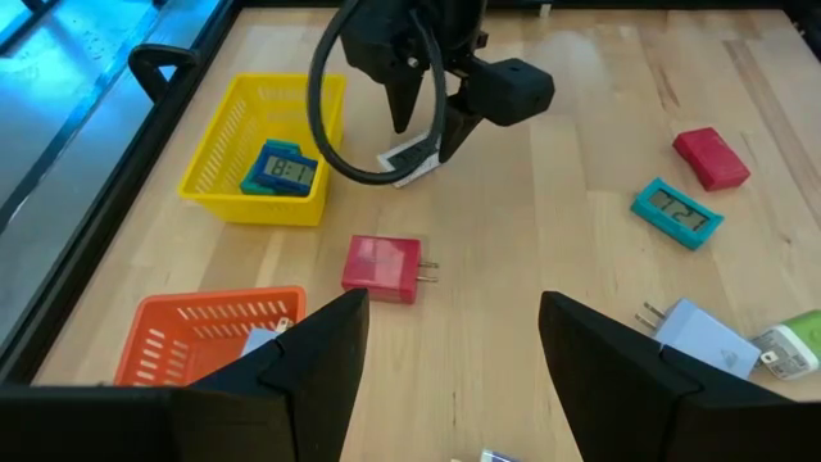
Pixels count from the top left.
Coming at the blue clock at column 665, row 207 from the side opposite the gripper: is that from the left or right in the image? right
To centre the red plug block at column 722, row 172 in view, should the wrist camera pan right or left? right
